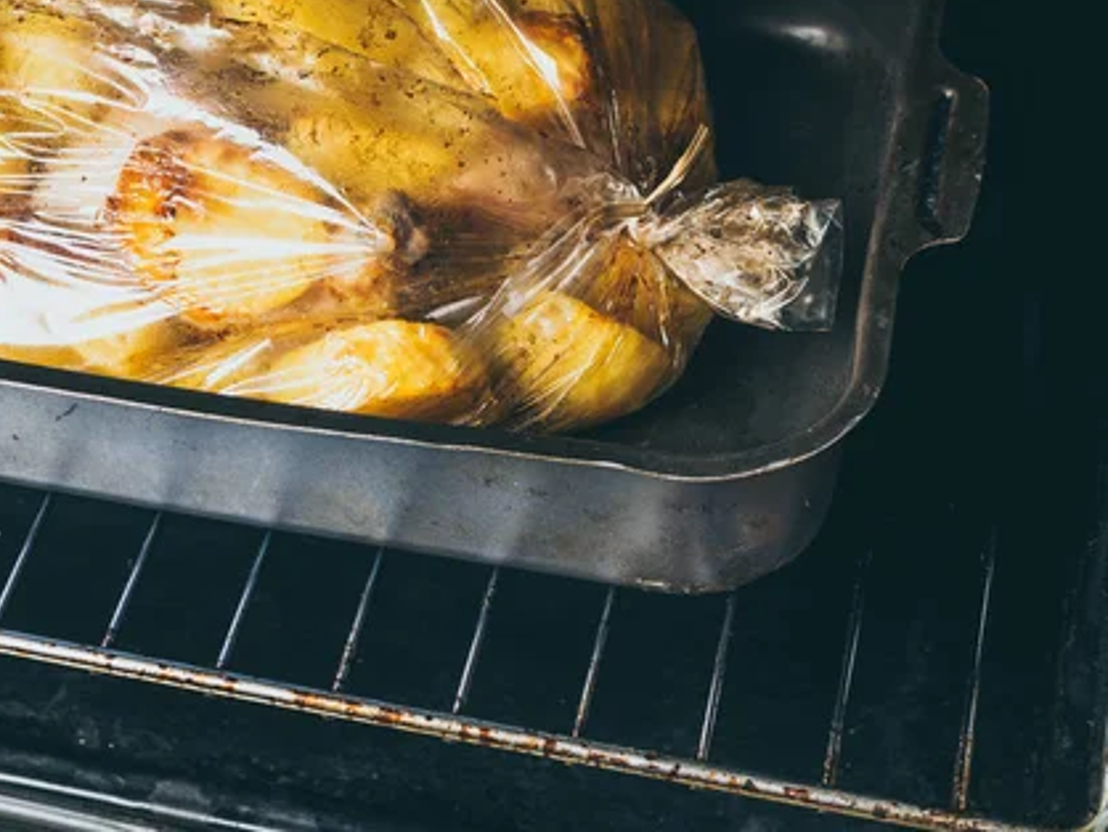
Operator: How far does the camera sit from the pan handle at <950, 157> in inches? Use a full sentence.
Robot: Measured from the camera, the pan handle at <950, 157> is 34.3 inches away.
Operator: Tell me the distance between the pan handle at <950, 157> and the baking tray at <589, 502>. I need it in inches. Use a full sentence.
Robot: In the real scene, the pan handle at <950, 157> and the baking tray at <589, 502> are separated by 5.5 inches, point to point.
